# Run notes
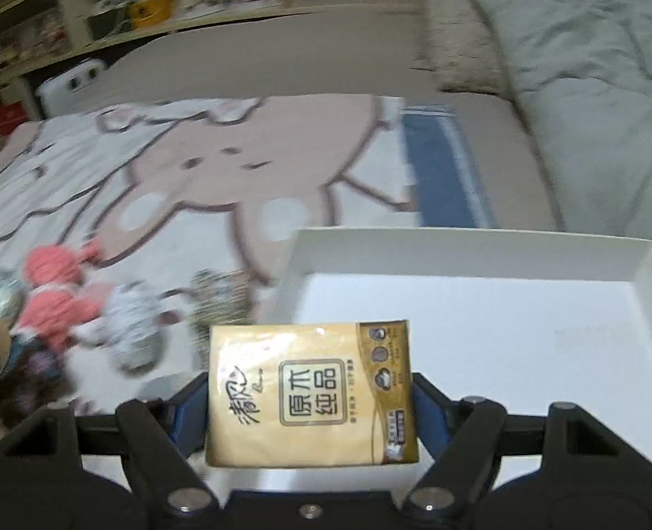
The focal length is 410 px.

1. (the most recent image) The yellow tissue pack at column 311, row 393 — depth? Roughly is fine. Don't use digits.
Twelve centimetres.
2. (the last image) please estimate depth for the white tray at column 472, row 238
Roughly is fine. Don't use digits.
Thirty-one centimetres.
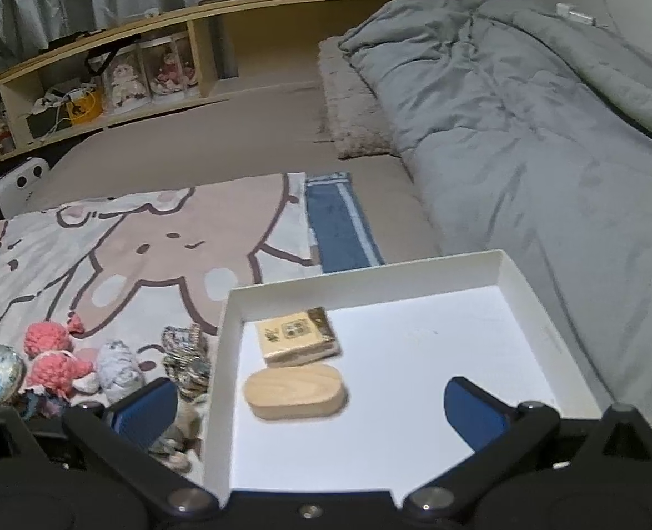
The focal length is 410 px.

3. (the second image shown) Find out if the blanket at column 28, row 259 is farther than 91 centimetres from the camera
No.
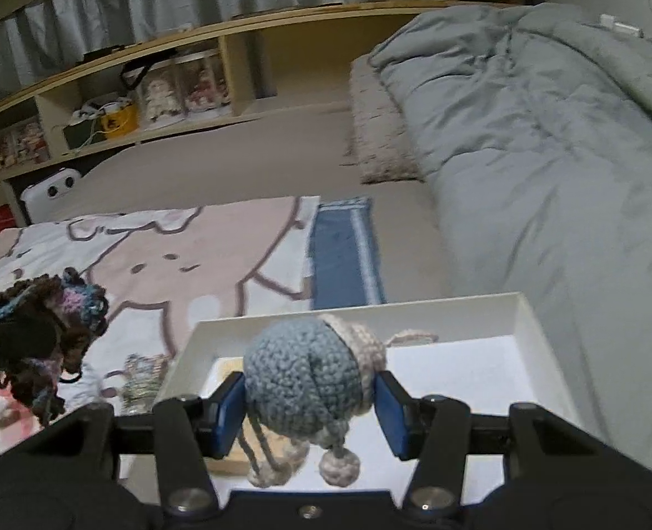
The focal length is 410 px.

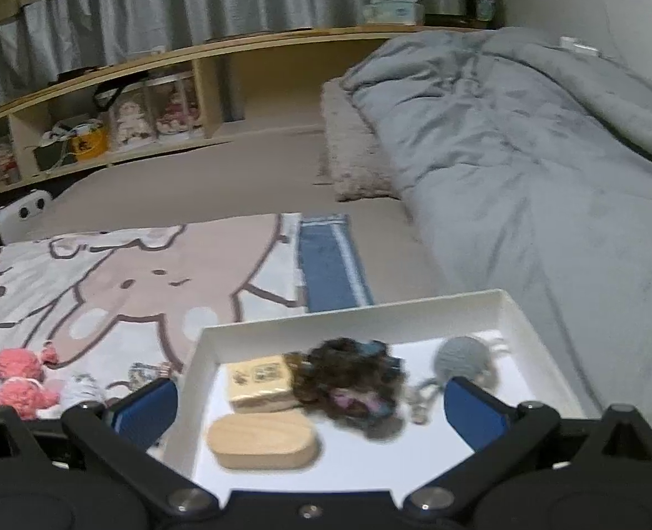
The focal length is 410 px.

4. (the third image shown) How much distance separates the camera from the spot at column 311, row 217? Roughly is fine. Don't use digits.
Sixty-two centimetres.
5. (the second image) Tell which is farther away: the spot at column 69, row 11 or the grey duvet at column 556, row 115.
The spot at column 69, row 11.
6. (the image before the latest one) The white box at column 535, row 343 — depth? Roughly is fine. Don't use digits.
Thirty-two centimetres.
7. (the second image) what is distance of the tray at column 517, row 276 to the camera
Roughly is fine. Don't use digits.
Forty-one centimetres.
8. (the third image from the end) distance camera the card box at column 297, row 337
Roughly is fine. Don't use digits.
Forty centimetres.
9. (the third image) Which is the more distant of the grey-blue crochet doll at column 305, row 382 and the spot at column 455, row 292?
The spot at column 455, row 292.
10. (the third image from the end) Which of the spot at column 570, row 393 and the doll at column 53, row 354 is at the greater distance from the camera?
The doll at column 53, row 354.
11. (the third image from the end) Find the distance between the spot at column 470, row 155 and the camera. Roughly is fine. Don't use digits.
Fifty-six centimetres.
